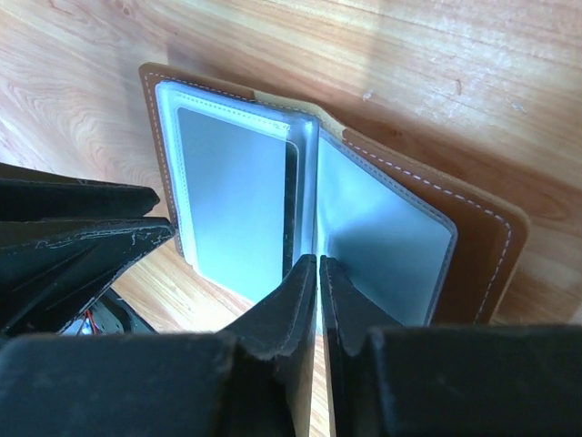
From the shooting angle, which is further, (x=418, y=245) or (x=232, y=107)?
(x=232, y=107)

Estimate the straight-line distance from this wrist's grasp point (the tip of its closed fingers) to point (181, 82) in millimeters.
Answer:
85

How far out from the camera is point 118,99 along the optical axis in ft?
0.73

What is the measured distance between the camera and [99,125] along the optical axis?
0.25 metres

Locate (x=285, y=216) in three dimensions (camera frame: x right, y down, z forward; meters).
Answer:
(-0.001, -0.001, 0.143)

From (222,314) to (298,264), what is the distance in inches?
5.63

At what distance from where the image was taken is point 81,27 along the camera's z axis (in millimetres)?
214

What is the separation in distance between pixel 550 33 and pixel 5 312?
213mm

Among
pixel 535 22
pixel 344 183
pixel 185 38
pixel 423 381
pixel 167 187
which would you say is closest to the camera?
pixel 423 381

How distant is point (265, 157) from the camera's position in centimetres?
13.5

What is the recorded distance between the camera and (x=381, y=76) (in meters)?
0.11

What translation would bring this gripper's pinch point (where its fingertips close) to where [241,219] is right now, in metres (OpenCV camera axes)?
(-0.026, -0.017, 0.009)

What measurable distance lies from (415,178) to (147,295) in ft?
0.92

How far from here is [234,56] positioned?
0.15m

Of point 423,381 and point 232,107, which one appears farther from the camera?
point 232,107

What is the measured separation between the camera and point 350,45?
113 mm

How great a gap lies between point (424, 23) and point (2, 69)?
353 millimetres

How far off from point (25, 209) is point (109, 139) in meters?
0.08

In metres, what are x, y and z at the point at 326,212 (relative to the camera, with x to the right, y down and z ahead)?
(0.012, -0.002, 0.136)

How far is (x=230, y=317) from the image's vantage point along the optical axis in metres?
0.25

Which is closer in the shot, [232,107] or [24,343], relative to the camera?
[24,343]

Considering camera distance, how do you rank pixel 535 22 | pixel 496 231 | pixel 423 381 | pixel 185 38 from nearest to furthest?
pixel 423 381
pixel 535 22
pixel 496 231
pixel 185 38

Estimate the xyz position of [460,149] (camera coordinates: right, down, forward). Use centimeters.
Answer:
(4.7, -1.9, 10.4)

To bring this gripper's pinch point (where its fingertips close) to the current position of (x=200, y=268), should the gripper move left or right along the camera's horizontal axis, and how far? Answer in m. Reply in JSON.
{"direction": "left", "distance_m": 0.050}

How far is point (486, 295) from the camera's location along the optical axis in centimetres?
11.1

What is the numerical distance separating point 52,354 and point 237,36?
5.20 inches

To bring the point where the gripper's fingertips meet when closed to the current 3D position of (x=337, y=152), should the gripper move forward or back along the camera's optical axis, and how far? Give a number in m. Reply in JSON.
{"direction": "back", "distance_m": 0.026}
